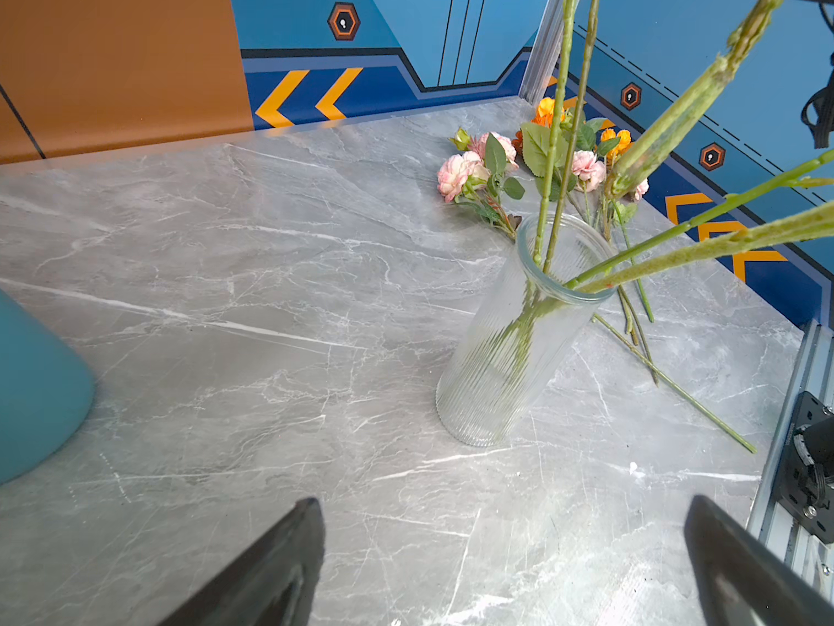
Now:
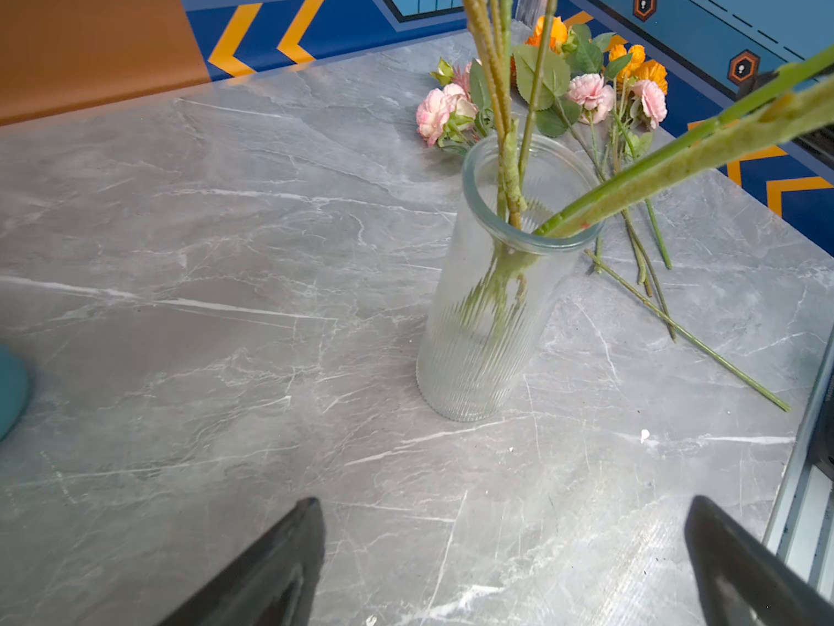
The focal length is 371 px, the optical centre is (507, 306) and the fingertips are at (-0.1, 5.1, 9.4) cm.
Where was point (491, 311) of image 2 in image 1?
[513, 349]
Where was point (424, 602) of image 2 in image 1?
[443, 609]
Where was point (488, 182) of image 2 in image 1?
[529, 245]
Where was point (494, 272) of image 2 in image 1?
[523, 316]
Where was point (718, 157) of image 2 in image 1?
[706, 255]
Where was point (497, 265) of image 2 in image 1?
[526, 311]
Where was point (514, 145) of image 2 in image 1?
[548, 220]
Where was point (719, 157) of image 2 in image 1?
[706, 254]
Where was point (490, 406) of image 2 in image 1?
[500, 434]
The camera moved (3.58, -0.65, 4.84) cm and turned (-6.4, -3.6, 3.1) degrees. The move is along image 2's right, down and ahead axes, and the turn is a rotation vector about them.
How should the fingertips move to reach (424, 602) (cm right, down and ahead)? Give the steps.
In image 1: (443, 609)
Lens distortion: small
With the camera's turn undone = (443, 609) rotated by (6.4, 3.6, -3.1) degrees = (485, 546)
Parallax in x = 485 − 424 = 61 px
Pixels from centre = 485 − 507 = -22 px
Depth = (focal length × move right − pixels from centre × move ahead) ÷ parallax = (371 × 3.58 − (-22) × 4.84) ÷ 61 = (1328.18 − (-106.48)) ÷ 61 = 1434.66 ÷ 61 = 23.5 cm
Right of the camera ≈ -5.2 cm
Down from the camera ≈ 17.5 cm
Offset = (right, down, depth) − fingertips = (-5.2, 17.5, 23.5) − (-0.1, 5.1, 9.4) = (-5.1, 12.4, 14.1) cm
If I closed now, would that point be between the fingertips? no
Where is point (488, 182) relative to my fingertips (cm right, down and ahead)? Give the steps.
In image 1: (529, 245)
Lens distortion: small
With the camera's turn undone = (529, 245) rotated by (6.4, 3.6, -3.1) degrees = (549, 199)
Parallax in x = 549 − 488 = 61 px
Pixels from centre = 549 − 507 = 42 px
Depth = (focal length × move right − pixels from centre × move ahead) ÷ parallax = (371 × 3.58 − 42 × 4.84) ÷ 61 = (1328.18 − 203.28) ÷ 61 = 1124.9 ÷ 61 = 18.4 cm
Right of the camera ≈ -0.9 cm
Down from the camera ≈ -5.8 cm
Offset = (right, down, depth) − fingertips = (-0.9, -5.8, 18.4) − (-0.1, 5.1, 9.4) = (-0.8, -10.9, 9.0) cm
If I closed now, would that point be between the fingertips? no
